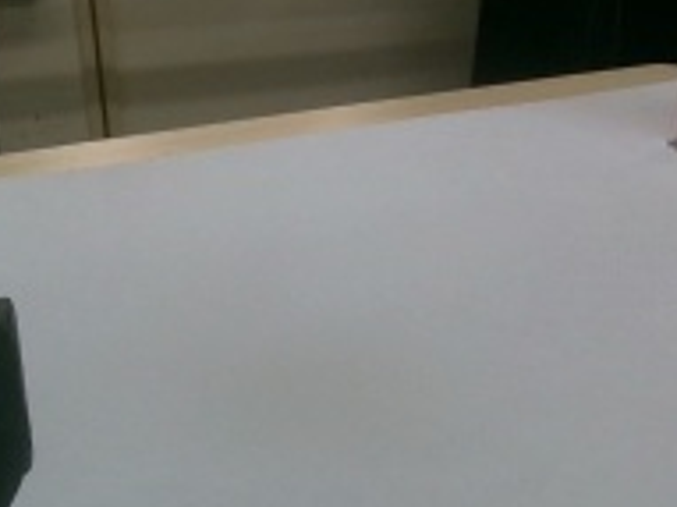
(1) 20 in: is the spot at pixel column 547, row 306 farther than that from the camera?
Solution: No
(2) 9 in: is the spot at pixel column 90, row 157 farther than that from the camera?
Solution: Yes
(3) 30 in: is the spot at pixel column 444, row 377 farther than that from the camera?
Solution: No
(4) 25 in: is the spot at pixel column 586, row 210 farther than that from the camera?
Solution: No
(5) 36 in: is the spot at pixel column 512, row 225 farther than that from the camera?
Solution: No
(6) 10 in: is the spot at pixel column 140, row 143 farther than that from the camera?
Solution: Yes
